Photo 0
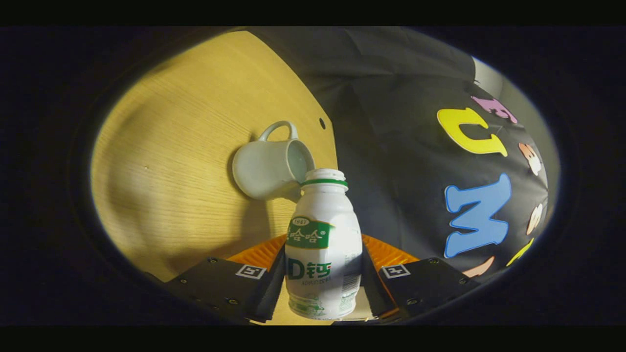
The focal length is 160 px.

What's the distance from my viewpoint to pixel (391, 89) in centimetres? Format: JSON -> {"result_cm": 58.5}
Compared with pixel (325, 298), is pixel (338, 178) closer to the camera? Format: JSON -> {"result": false}
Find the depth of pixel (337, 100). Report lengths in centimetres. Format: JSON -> {"result_cm": 70.4}
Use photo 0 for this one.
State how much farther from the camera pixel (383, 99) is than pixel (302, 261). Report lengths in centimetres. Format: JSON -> {"result_cm": 51.9}
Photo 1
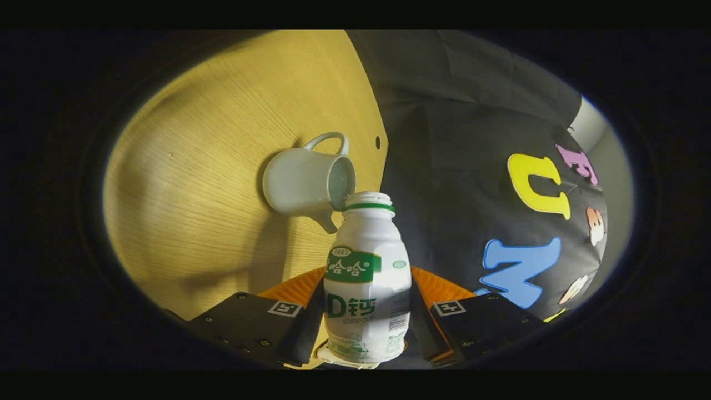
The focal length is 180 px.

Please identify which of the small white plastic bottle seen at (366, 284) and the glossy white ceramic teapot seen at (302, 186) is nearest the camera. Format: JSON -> {"result": "small white plastic bottle"}
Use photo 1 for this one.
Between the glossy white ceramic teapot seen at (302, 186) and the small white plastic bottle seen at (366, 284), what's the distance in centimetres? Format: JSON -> {"result_cm": 9.5}
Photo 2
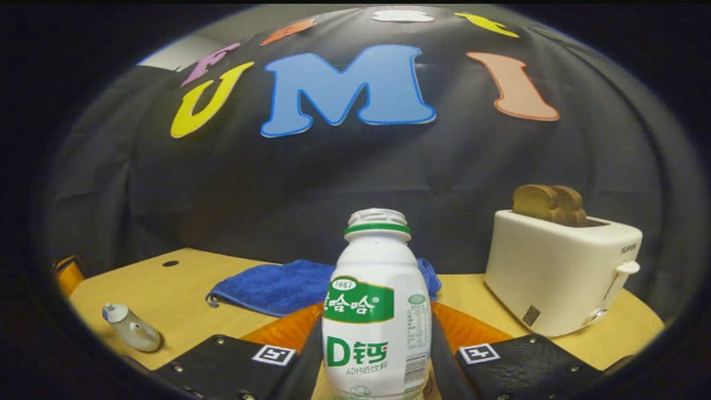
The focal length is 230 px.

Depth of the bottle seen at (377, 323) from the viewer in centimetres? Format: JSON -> {"result_cm": 8.9}
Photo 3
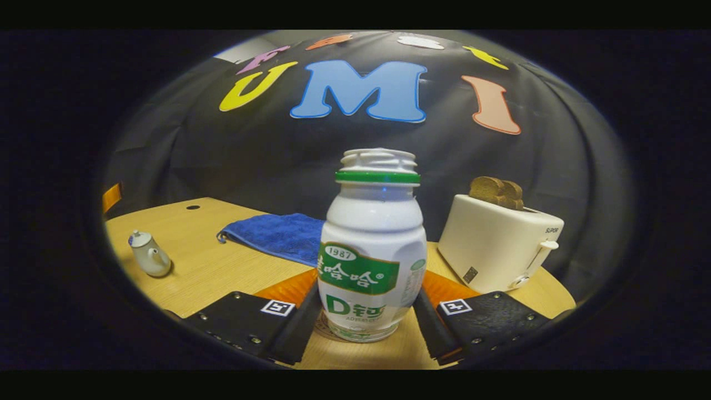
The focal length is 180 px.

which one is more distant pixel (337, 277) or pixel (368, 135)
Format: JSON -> {"result": "pixel (368, 135)"}
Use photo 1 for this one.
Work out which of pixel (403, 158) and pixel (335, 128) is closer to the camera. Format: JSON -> {"result": "pixel (335, 128)"}
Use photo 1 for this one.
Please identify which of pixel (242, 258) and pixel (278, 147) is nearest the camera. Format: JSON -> {"result": "pixel (242, 258)"}
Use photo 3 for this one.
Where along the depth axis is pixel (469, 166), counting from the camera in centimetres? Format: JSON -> {"result_cm": 39.7}
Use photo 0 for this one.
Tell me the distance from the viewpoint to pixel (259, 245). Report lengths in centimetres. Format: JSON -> {"result_cm": 11.6}
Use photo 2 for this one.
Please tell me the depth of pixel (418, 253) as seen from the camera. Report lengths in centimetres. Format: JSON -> {"result_cm": 46.0}
